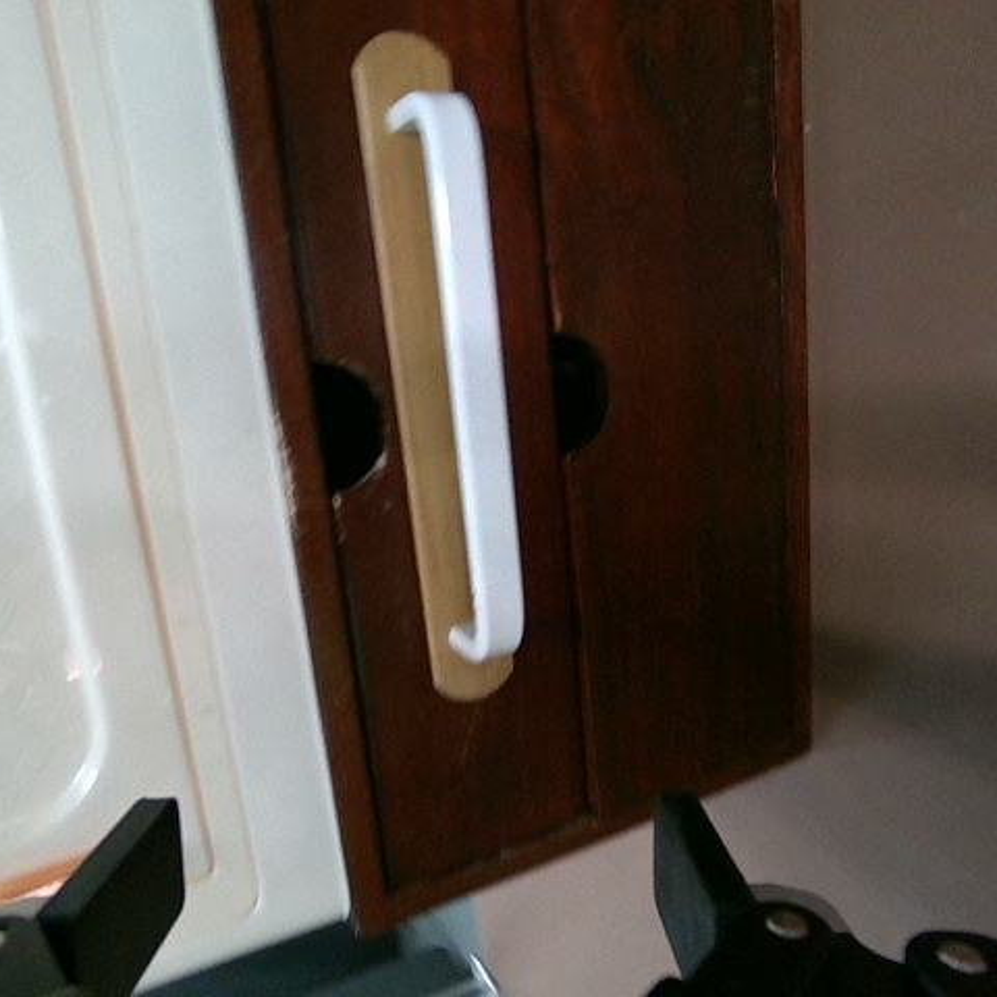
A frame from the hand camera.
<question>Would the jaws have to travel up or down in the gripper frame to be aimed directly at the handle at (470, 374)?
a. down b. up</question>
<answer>b</answer>
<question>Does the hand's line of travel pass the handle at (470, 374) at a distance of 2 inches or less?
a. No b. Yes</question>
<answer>a</answer>
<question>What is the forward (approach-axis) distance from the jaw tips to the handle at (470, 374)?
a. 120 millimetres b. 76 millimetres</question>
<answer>b</answer>
